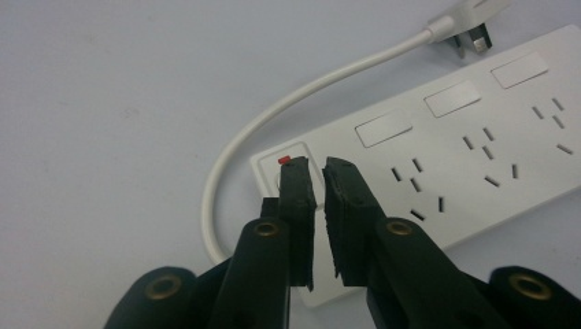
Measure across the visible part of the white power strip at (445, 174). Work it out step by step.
Real size ~ 8.3 cm
Opposite edges: (411, 91), (470, 234)
Size in the image = sqrt((470 - 411)**2 + (234 - 91)**2) = 155 px
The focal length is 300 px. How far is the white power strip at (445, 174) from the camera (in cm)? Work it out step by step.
Depth = focal length * real size / size in the image = 300 * 8.3 / 155 = 16.1 cm
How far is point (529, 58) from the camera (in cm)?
17.1
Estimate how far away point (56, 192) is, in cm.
19.3
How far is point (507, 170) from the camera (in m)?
0.155
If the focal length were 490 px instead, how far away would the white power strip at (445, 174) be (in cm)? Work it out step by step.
Depth = focal length * real size / size in the image = 490 * 8.3 / 155 = 26.2 cm
